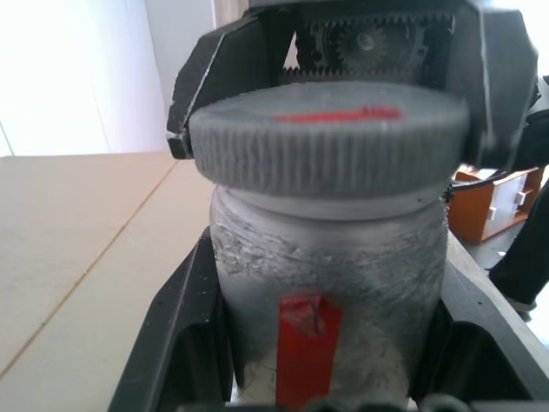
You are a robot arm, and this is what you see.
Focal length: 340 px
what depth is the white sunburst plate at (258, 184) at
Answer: I can't find the white sunburst plate in this picture.
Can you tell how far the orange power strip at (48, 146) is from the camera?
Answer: I can't find the orange power strip in this picture.
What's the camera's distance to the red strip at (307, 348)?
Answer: 58 mm
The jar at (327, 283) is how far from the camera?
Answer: 55 mm
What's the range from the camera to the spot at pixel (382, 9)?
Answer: 92 mm
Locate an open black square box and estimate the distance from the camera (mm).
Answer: I can't see the open black square box here.
